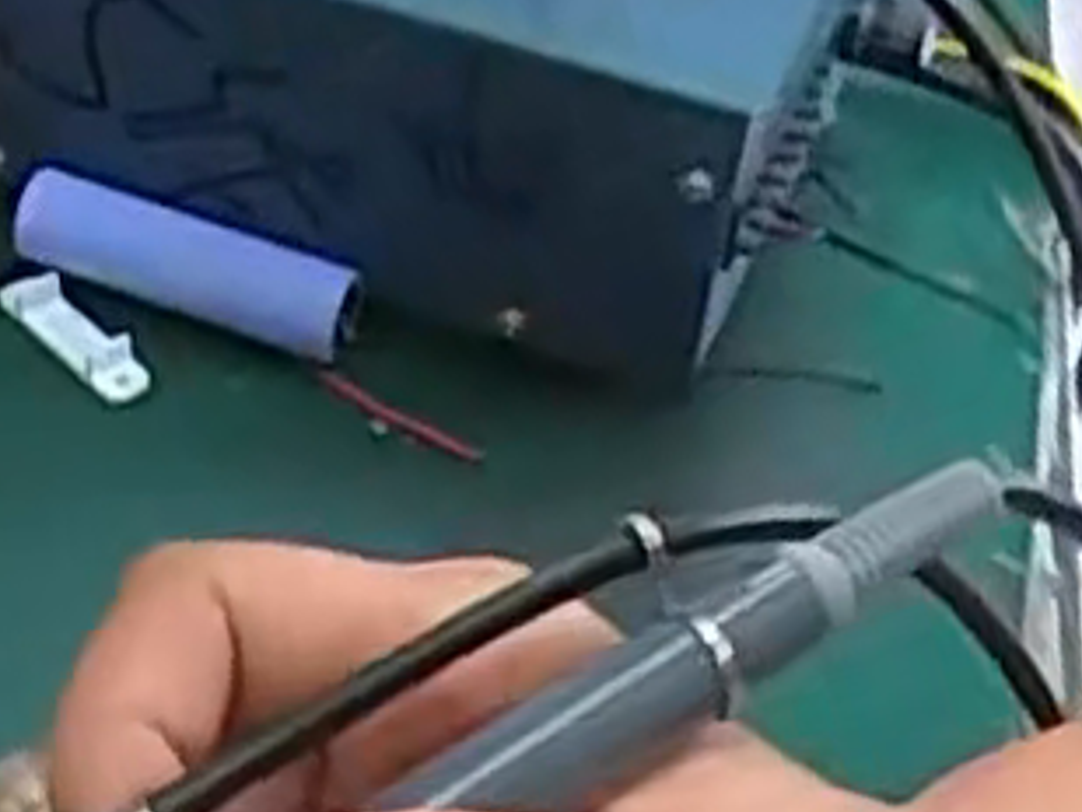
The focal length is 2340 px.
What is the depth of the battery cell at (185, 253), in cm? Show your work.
Opposite edges: (16, 206), (347, 319)
Real span ~ 6.5 cm
Span in pixels = sqrt((347 - 16)**2 + (319 - 206)**2) = 350 px
Distance from the camera = focal length * real span / span in pixels = 2340 * 6.5 / 350 = 43.5 cm
